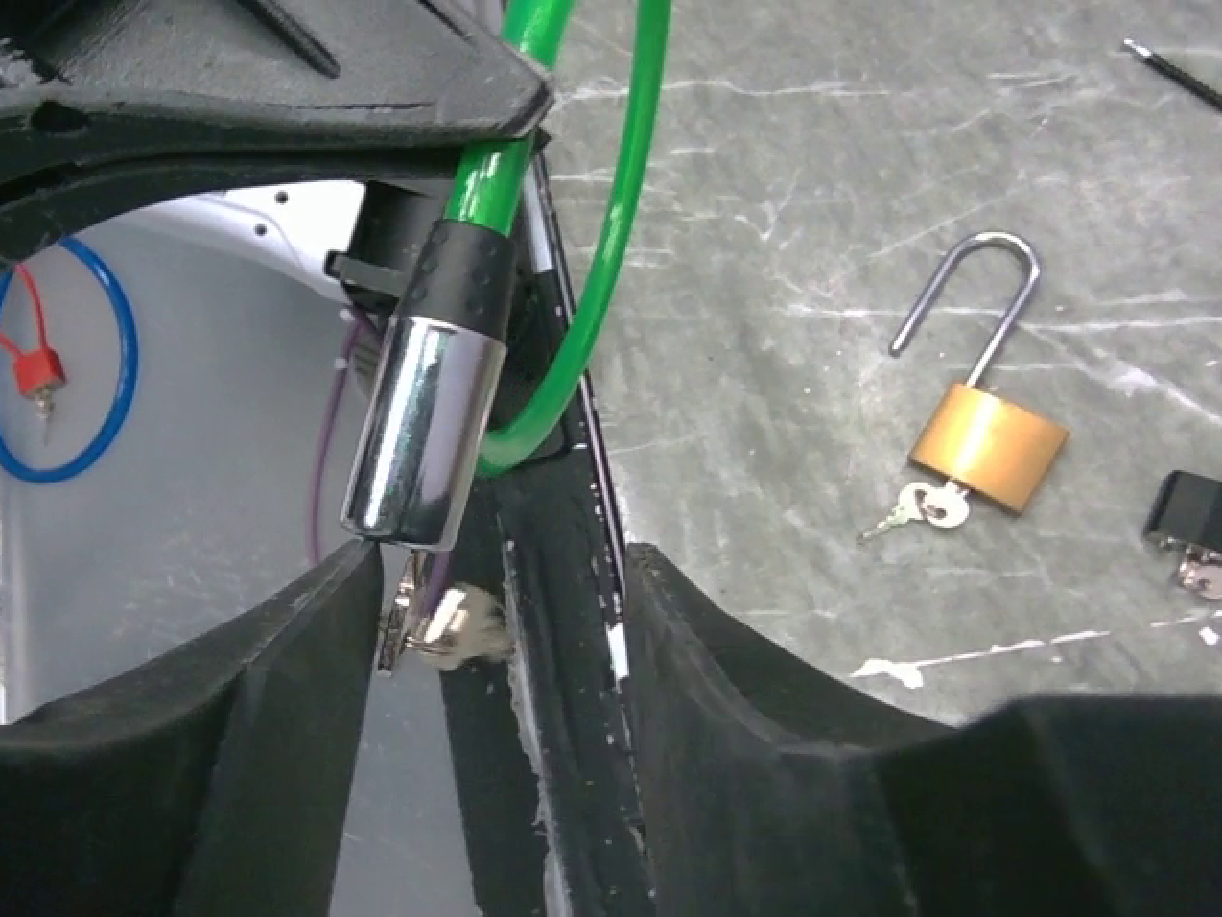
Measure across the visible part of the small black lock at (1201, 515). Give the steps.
True size ≈ 3.2 cm
Endpoints: (1191, 549), (1214, 479)
Size in the image = √((1214 - 1191)² + (549 - 479)²) = 74 px
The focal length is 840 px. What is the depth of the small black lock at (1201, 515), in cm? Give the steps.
Distance = focal length · true size / size in the image = 840 · 3.2 / 74 = 36.3 cm
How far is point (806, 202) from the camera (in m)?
0.469
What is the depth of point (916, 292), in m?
0.438
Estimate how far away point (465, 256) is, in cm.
14.5
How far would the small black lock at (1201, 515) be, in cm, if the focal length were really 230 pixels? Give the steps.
Distance = focal length · true size / size in the image = 230 · 3.2 / 74 = 9.9 cm
